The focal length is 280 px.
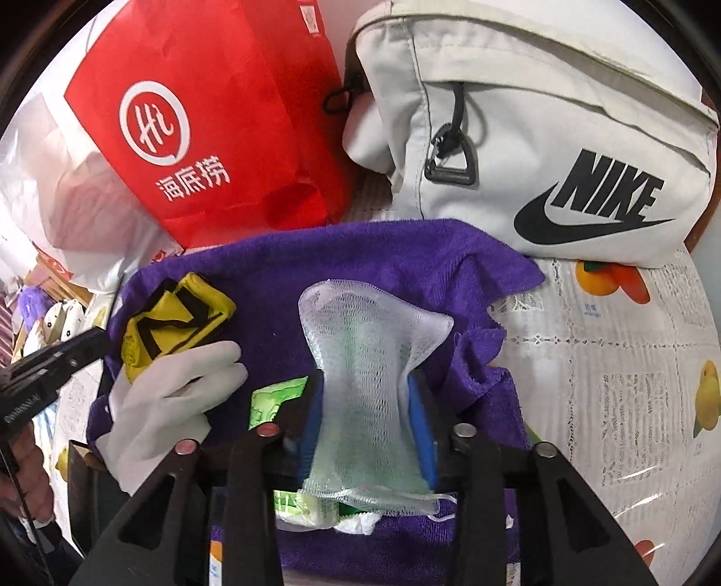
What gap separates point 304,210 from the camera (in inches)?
8.20

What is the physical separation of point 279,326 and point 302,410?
0.377ft

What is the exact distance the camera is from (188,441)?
0.066 metres

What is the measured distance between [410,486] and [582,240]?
0.183 meters

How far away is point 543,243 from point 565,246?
0.73 inches

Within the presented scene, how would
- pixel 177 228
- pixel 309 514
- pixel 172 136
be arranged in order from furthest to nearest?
pixel 177 228 > pixel 172 136 > pixel 309 514

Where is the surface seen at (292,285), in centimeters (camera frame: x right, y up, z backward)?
(-5.6, 1.6, -20.7)

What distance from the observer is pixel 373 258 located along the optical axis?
0.621ft

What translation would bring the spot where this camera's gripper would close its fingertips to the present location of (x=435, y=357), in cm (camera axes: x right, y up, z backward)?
(3.6, 1.0, -1.3)

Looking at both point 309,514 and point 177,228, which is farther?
point 177,228

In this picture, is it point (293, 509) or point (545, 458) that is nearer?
point (545, 458)

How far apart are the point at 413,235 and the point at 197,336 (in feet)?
0.543

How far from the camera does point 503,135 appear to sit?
0.388ft

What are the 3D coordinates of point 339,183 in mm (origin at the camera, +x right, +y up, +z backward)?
(-23, 104, -218)

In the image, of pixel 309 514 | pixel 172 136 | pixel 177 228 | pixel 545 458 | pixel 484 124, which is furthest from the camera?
pixel 177 228

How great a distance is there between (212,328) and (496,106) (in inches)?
9.10

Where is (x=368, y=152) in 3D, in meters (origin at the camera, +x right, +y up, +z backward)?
(0.001, 0.111, -0.178)

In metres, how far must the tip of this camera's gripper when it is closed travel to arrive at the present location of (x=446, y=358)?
0.043

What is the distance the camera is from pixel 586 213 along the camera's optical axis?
0.127m

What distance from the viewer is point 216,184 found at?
0.188 metres

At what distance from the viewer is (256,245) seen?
19.8cm

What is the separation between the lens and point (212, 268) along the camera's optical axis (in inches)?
8.41

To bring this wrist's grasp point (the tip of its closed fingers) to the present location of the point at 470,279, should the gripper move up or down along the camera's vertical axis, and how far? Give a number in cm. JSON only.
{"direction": "up", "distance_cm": 5.2}

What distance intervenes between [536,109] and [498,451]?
6.27 inches

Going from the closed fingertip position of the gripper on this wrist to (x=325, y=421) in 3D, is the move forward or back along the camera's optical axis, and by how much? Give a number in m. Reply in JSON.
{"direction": "back", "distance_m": 0.021}

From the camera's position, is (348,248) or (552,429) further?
(348,248)

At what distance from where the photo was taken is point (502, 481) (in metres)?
0.054
